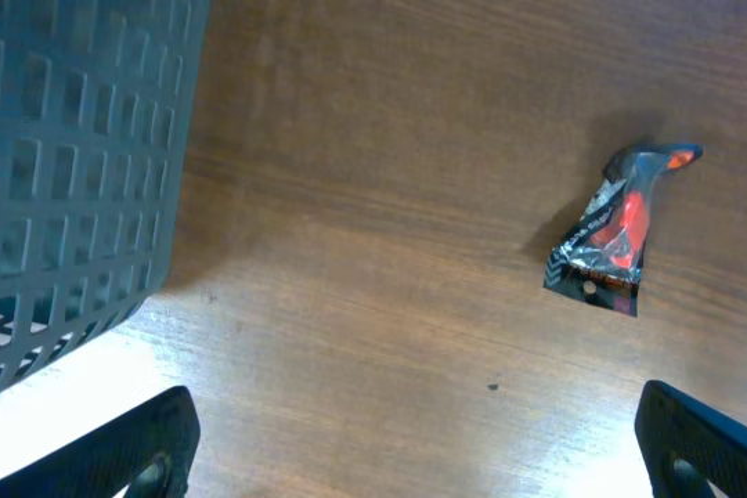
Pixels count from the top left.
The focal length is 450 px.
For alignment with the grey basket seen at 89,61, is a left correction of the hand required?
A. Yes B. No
A
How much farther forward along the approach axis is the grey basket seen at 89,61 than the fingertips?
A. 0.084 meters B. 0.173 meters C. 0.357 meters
B
